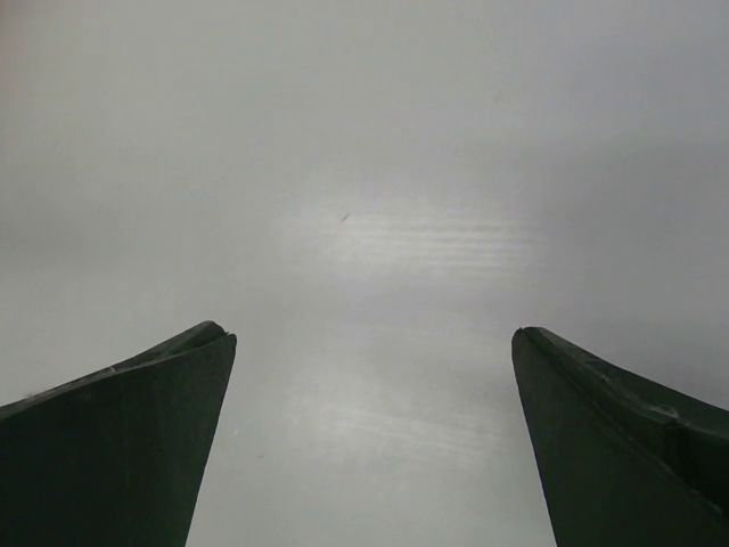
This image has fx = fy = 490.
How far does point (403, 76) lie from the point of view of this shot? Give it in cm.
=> Somewhere near 30.5cm.
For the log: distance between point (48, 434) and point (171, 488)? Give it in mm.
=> Roughly 46mm.
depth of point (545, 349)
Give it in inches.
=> 4.8in from the camera.
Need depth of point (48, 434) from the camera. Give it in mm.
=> It's about 70mm away.
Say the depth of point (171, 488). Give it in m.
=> 0.108m from the camera.
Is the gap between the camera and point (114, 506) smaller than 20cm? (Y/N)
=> Y.
